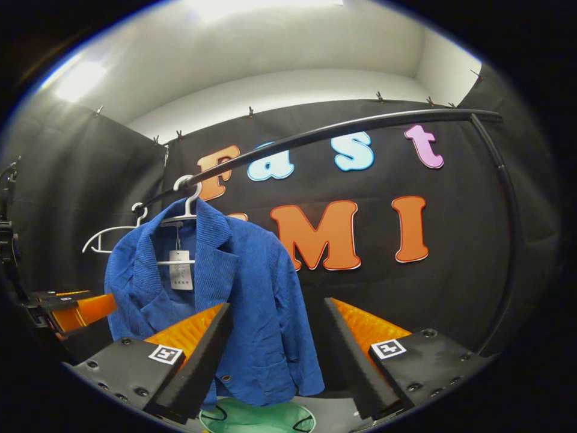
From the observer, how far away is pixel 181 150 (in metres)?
1.17

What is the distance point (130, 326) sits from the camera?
0.22m

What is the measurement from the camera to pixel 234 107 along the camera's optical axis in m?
1.47

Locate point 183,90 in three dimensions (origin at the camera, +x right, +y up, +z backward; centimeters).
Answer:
(-127.2, 183.1, -165.2)

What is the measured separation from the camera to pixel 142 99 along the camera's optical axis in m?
1.55

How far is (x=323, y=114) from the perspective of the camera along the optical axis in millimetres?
987

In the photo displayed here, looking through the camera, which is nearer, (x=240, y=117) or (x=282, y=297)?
(x=282, y=297)

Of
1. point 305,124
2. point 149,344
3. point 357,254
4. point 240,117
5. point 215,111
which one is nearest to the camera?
point 149,344

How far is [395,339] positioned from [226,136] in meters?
1.32

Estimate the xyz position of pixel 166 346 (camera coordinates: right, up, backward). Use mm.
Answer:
(-65, -81, -66)

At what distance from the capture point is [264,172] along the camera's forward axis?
0.95 metres

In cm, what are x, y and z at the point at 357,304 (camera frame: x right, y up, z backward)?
(30.5, -42.2, -70.8)

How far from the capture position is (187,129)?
1451 millimetres

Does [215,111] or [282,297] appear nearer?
[282,297]

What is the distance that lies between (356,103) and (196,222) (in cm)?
118.3

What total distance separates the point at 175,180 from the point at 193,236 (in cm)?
95.5

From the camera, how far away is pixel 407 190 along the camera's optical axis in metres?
0.76

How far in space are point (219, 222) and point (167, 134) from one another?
1773 mm

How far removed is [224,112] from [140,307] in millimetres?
1798

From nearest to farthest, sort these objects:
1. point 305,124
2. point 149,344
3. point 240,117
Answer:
point 149,344 → point 305,124 → point 240,117

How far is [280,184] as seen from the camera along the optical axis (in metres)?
0.91

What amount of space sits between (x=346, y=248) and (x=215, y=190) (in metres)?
0.75

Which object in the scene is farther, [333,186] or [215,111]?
[215,111]
